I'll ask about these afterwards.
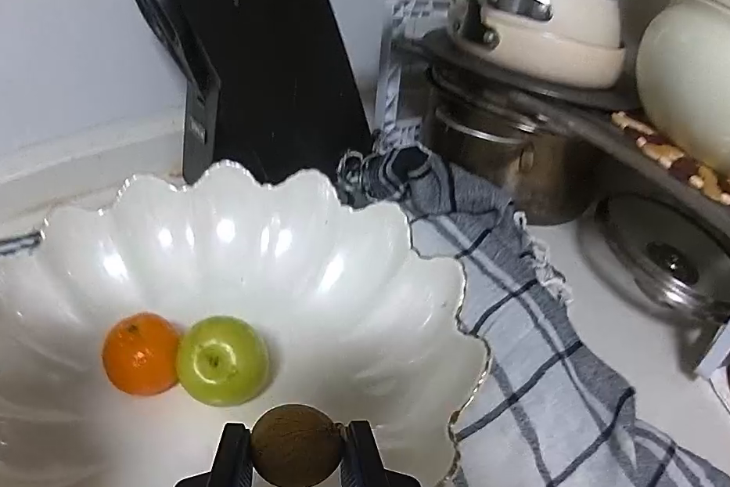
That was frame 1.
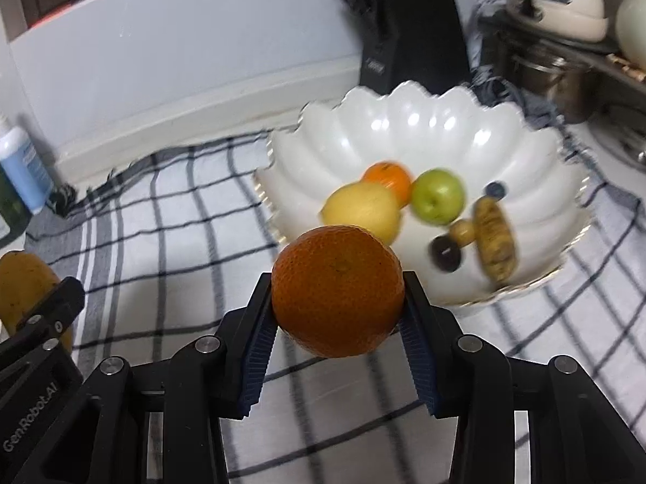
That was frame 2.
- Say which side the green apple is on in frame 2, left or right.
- Right.
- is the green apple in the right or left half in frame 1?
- Left.
